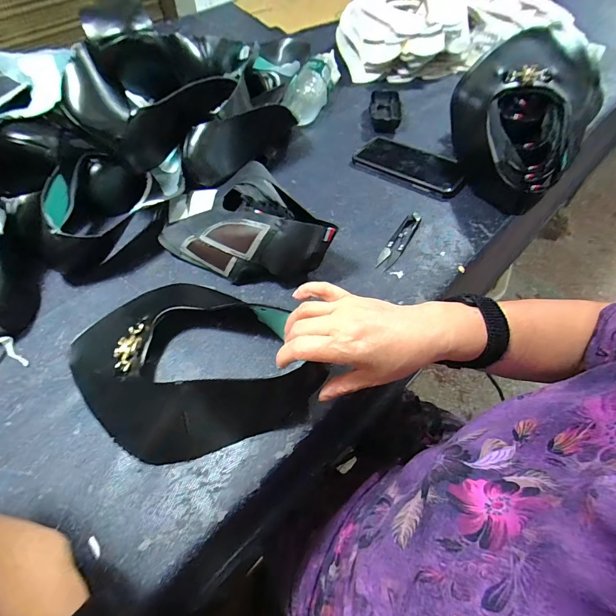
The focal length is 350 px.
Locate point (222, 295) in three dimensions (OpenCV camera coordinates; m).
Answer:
(-0.097, -0.015, 0.398)

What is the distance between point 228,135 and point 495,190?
36.6 cm

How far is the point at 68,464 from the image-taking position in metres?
0.302

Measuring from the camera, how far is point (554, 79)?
466 mm

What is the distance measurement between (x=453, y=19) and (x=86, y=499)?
3.633 ft

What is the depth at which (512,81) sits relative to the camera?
0.471 metres

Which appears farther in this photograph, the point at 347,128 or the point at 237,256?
the point at 347,128

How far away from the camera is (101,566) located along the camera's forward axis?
0.259 m

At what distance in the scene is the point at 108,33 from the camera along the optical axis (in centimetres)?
38.5

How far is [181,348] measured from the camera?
0.363 m

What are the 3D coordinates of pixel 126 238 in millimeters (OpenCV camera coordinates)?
(-245, -94, 476)

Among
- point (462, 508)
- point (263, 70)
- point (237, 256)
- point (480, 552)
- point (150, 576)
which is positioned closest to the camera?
point (480, 552)

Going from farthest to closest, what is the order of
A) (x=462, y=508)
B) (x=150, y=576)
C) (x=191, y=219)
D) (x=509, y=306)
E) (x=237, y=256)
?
1. (x=191, y=219)
2. (x=237, y=256)
3. (x=509, y=306)
4. (x=150, y=576)
5. (x=462, y=508)

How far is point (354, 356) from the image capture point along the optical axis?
25.3 cm

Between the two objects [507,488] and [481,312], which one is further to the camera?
[481,312]

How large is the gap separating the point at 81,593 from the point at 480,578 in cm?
21.4

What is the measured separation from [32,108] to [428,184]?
52.1cm

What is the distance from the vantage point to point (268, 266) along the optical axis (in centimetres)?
38.7

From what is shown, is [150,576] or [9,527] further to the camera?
[150,576]

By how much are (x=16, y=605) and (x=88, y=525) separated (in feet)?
0.323

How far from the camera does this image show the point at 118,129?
40.4 centimetres

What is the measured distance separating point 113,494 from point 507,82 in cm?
65.0

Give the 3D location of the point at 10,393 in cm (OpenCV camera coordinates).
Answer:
(-28.8, 8.3, 34.1)
